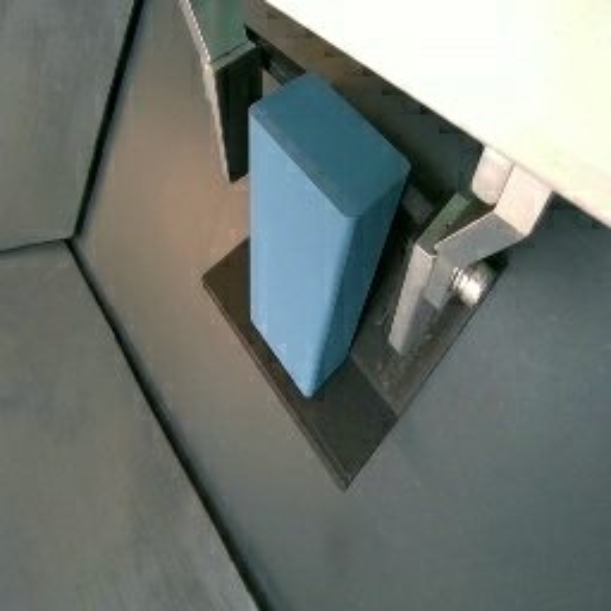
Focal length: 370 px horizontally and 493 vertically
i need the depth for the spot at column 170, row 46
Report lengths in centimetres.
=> About 27.1cm
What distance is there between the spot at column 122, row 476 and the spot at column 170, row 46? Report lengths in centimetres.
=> About 24.4cm
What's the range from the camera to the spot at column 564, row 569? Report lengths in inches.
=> About 6.5in
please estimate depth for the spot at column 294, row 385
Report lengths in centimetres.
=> About 19.7cm
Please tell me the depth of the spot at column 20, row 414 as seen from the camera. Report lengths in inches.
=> About 11.9in
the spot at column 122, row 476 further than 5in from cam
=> Yes
